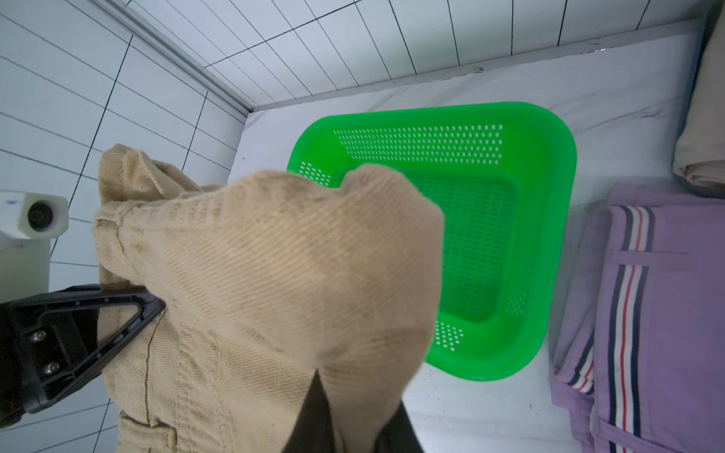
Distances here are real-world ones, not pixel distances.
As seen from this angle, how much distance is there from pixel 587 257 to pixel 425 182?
211mm

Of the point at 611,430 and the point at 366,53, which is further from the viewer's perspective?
the point at 366,53

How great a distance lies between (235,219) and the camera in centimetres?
7.1

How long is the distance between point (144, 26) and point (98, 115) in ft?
0.673

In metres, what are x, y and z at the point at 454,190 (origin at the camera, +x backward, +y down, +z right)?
(-0.372, -0.050, 0.145)

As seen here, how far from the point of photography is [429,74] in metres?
0.457

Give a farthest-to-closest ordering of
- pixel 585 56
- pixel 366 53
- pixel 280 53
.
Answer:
pixel 280 53 > pixel 366 53 > pixel 585 56

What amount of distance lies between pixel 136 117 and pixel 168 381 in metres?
0.635

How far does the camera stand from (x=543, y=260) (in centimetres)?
22.2

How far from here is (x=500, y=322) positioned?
0.285m

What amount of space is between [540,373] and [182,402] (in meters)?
0.341

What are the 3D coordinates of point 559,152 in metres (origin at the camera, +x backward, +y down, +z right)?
(-0.235, -0.064, 0.189)

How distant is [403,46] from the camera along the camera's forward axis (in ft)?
1.414

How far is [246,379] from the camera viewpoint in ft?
0.451

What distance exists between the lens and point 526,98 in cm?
35.5

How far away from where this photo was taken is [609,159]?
0.957ft

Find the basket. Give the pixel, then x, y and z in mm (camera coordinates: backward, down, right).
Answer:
(489, 236), at (-334, 12, 177)

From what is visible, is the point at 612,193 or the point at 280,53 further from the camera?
the point at 280,53
